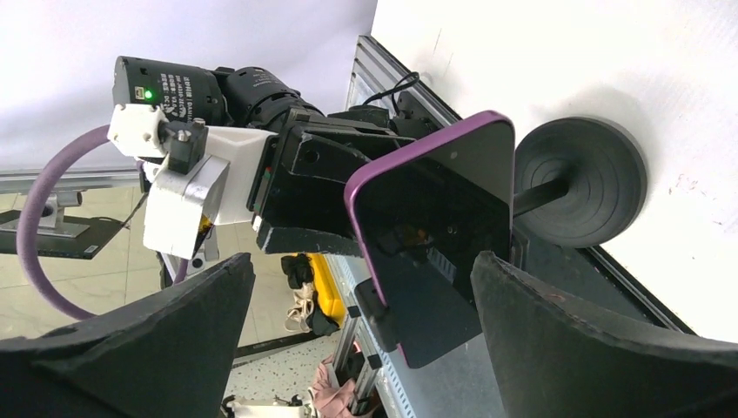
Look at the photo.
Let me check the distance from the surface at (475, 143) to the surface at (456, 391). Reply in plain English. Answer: The surface at (475, 143) and the surface at (456, 391) are 498 millimetres apart.
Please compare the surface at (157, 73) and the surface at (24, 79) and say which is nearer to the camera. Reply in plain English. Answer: In the depth comparison of the surface at (157, 73) and the surface at (24, 79), the closer one is the surface at (157, 73).
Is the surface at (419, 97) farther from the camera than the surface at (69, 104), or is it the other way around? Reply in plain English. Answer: Depth comparison of the surface at (419, 97) and the surface at (69, 104): the farther is the surface at (69, 104).
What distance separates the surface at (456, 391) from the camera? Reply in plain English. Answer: The surface at (456, 391) is at a depth of 543 millimetres.
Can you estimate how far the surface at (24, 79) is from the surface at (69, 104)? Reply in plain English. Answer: A straight line from the surface at (69, 104) to the surface at (24, 79) would be 63 millimetres long.
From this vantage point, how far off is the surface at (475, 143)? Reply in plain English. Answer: Along the camera's viewing axis, the surface at (475, 143) is 146 millimetres out.
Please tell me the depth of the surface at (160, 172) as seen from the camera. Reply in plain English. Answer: Relative to the camera, the surface at (160, 172) sits at a depth of 165 millimetres.
